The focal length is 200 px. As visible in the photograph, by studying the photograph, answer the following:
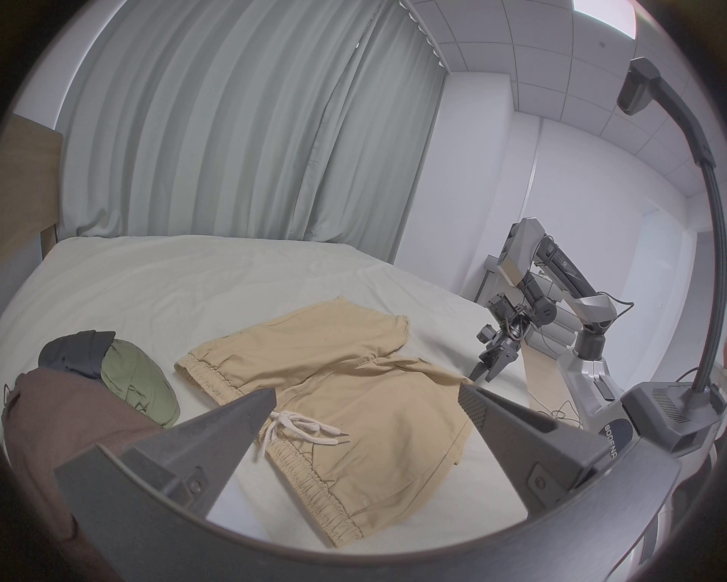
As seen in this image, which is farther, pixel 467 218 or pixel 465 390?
pixel 467 218

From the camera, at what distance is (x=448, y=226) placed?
2.065 m

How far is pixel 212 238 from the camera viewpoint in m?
0.827

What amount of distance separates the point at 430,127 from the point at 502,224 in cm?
144.8

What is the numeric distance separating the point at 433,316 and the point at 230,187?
1181mm

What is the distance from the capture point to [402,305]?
0.701 metres

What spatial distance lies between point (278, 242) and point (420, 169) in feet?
5.869

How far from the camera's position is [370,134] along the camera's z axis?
1315mm

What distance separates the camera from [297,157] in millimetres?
1072

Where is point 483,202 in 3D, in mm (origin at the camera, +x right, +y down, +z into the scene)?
(1387, -1030, 1926)

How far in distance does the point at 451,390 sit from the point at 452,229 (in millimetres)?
2106

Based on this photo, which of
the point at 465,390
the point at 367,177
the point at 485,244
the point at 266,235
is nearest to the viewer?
the point at 465,390

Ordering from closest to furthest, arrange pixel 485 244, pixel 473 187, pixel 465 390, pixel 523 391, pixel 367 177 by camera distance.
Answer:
pixel 465 390 → pixel 523 391 → pixel 367 177 → pixel 473 187 → pixel 485 244

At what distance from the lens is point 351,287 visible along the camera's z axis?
742mm

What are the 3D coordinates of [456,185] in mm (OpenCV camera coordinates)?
(1051, -1197, 1917)

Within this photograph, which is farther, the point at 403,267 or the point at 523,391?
the point at 403,267

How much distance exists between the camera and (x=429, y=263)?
7.306ft

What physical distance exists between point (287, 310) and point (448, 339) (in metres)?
0.463

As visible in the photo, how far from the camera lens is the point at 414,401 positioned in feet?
0.983

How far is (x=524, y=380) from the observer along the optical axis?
44.4 cm

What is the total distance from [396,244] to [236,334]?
2.121 metres

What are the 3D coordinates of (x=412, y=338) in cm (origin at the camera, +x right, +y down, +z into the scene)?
(13.0, 12.6, 50.4)

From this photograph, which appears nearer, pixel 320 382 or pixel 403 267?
pixel 320 382
